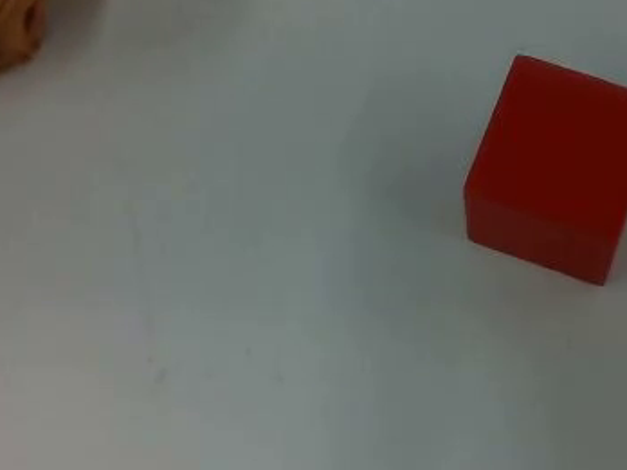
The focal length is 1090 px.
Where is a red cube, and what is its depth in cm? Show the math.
Pixel: (564, 166)
Opposite edges: (526, 260), (589, 76)
Span in the image = √((589 - 526)² + (260 - 76)²) = 194 px
Physical span ≈ 6.3 cm
Depth = focal length × physical span / span in the image = 1090 × 6.3 / 194 = 35.4 cm
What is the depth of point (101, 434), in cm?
36.2
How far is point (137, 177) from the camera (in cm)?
38.6
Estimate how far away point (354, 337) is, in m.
0.368
